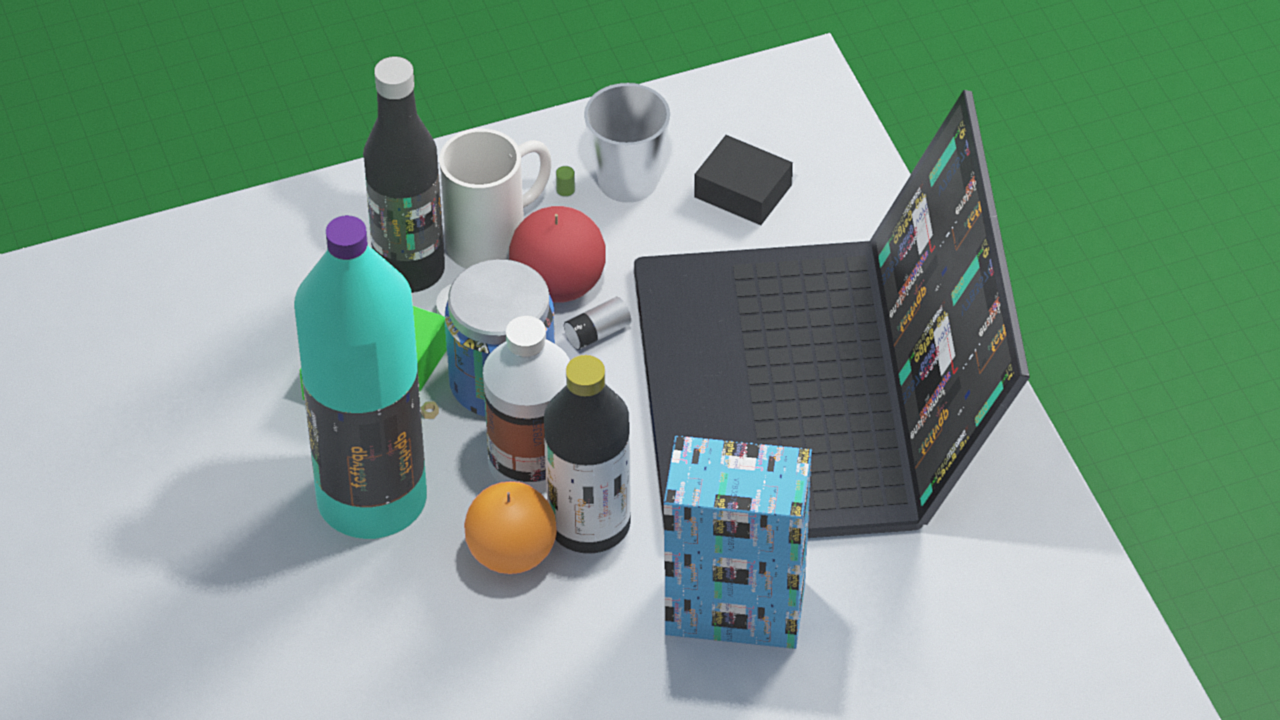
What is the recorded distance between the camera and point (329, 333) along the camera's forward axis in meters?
2.79

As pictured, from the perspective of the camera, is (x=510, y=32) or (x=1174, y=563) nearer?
(x=1174, y=563)

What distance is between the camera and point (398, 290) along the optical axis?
280.9 cm

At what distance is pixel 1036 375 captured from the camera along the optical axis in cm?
422.5

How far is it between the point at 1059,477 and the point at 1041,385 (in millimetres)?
1215

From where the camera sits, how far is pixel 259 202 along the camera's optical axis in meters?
3.21

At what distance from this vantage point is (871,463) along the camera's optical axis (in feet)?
9.85

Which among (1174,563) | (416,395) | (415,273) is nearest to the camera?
(416,395)

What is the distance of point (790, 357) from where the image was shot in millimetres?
3075

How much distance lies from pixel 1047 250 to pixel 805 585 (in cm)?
147.8

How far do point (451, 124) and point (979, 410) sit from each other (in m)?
1.69

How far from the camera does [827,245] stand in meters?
3.15

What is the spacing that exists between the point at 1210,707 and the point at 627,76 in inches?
72.11

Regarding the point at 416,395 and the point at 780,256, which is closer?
the point at 416,395

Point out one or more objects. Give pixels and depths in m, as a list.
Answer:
- bottle [588, 459]: 2.872 m
- battery [597, 322]: 3.085 m

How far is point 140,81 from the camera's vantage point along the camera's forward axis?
4533 millimetres

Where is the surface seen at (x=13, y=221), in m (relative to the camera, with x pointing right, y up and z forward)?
(-0.726, 0.161, 4.387)

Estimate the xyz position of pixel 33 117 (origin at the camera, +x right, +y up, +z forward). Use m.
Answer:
(-0.720, 0.288, 4.495)
